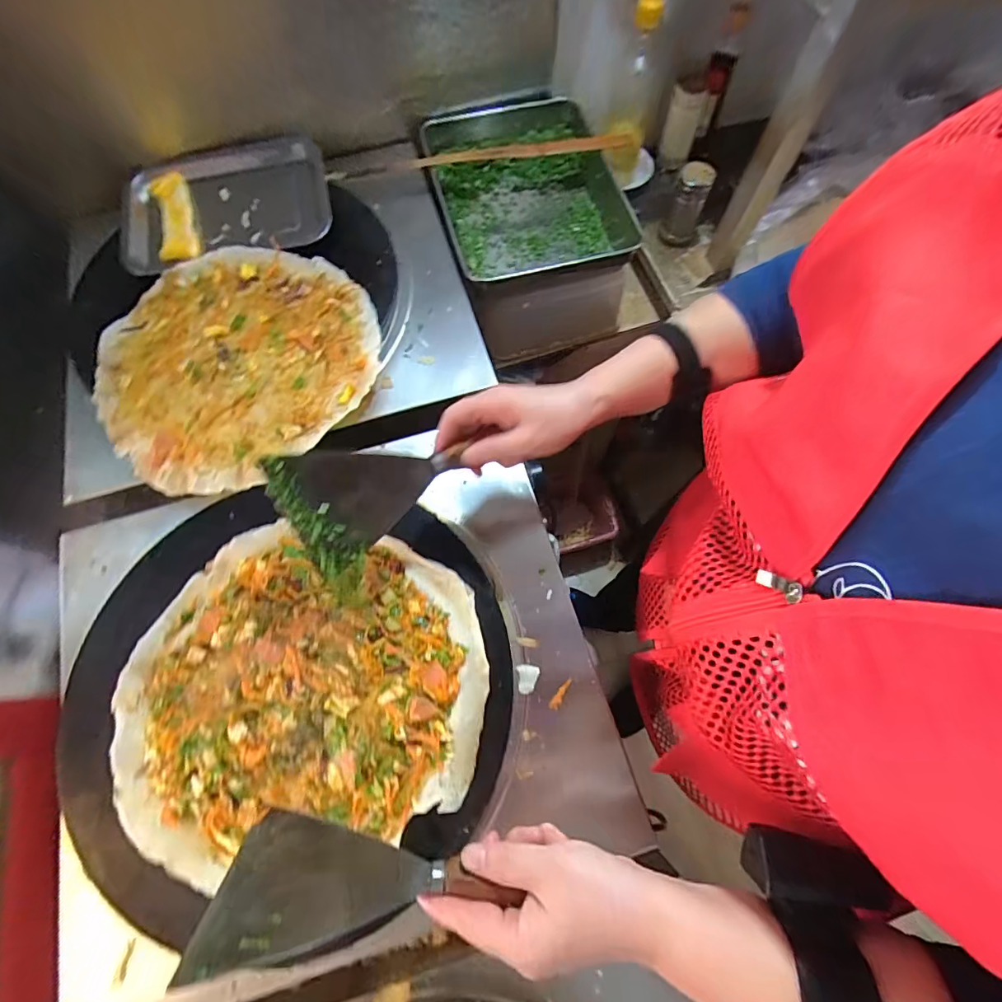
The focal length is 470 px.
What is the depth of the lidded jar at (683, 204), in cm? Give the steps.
Edge pixels: (703, 161), (672, 247)
Real size: about 13.4 cm
Apparent size = sqrt((703 - 672)^2 + (247 - 161)^2) = 91 px
Distance = focal length * real size / apparent size = 470 * 13.4 / 91 = 69.2 cm
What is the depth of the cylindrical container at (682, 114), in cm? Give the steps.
Edge pixels: (695, 71), (670, 170)
Real size: about 15.8 cm
Apparent size = sqrt((695 - 670)^2 + (170 - 71)^2) = 102 px
Distance = focal length * real size / apparent size = 470 * 15.8 / 102 = 72.8 cm
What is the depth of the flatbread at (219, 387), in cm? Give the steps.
Edge pixels: (94, 372), (380, 370)
Real size: about 32.7 cm
Apparent size = sqrt((380 - 94)^2 + (372 - 370)^2) = 286 px
Distance = focal length * real size / apparent size = 470 * 32.7 / 286 = 53.7 cm
